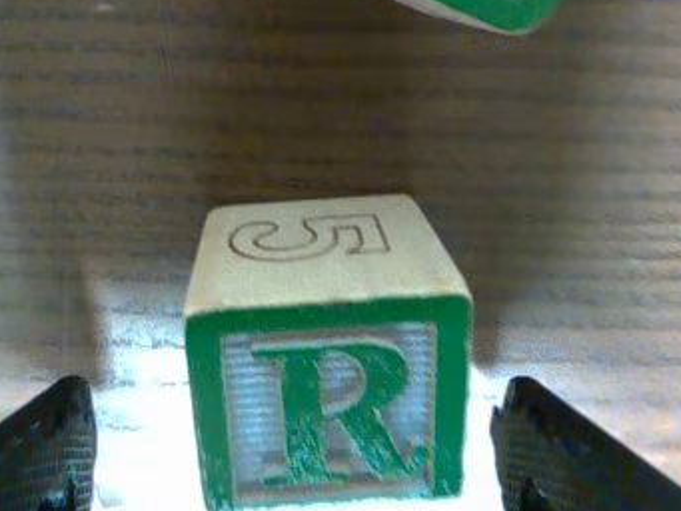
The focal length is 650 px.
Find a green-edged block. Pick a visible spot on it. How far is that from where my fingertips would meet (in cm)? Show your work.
Where the fingertips would meet: at (283, 415), depth ≈ 9.5 cm
Green-edged block: at (328, 308), depth ≈ 6.6 cm
Ahead = object depth − fingertip depth = 6.6 − 9.5 = -2.9 cm
Right of the fingertips ≈ 0.5 cm
Down from the fingertips ≈ -2.1 cm
Straight-line distance = √(ahead² + right² + down²) = √((-2.9)² + 0.5² + (-2.1)²) = 3.6 cm
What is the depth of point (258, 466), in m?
0.071
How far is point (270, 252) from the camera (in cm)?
7.7
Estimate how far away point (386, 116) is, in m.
0.091
